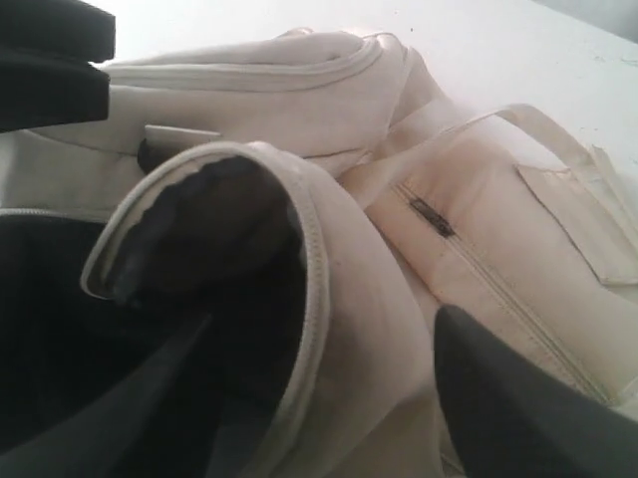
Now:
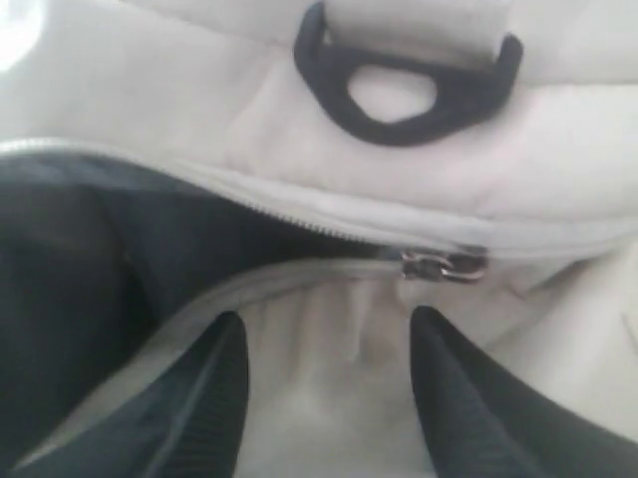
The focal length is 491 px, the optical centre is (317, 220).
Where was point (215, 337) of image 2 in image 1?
on the gripper
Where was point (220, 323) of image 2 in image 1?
on the gripper
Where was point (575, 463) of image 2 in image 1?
on the gripper
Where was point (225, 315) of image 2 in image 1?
on the gripper
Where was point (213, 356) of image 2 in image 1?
on the gripper
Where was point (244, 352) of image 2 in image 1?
on the gripper
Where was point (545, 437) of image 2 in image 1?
on the gripper
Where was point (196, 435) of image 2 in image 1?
on the gripper
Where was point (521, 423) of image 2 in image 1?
on the gripper
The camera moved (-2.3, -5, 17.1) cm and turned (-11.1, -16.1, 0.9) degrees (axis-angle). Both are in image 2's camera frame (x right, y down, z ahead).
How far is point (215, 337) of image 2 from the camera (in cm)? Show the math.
Match in image 1: it moves with the camera, so can't triangulate
Depth ≈ 10.3 cm
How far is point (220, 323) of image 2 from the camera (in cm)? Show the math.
Match in image 1: it moves with the camera, so can't triangulate
Depth ≈ 11.1 cm
